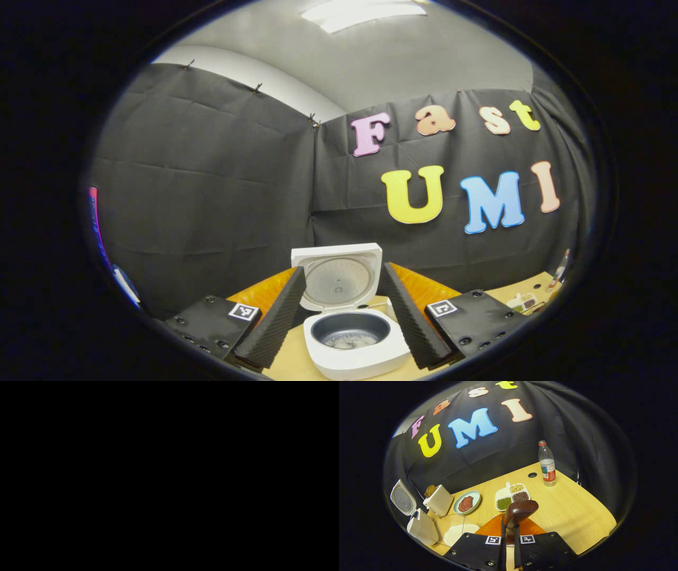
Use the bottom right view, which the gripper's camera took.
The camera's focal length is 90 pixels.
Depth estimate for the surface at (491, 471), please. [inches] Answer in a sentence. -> The estimated depth of the surface at (491, 471) from the camera is 26.5 inches.
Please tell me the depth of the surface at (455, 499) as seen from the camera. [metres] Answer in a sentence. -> The z-distance from the camera to the surface at (455, 499) is 0.543 metres.
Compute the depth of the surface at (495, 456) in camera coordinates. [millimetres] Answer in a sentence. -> Along the camera's viewing axis, the surface at (495, 456) is 619 millimetres out.
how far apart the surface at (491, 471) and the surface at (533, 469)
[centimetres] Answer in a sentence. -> Going straight from the surface at (491, 471) to the surface at (533, 469) covers 32.9 centimetres.
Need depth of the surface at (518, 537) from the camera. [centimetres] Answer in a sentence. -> The estimated depth of the surface at (518, 537) from the camera is 7.0 centimetres.
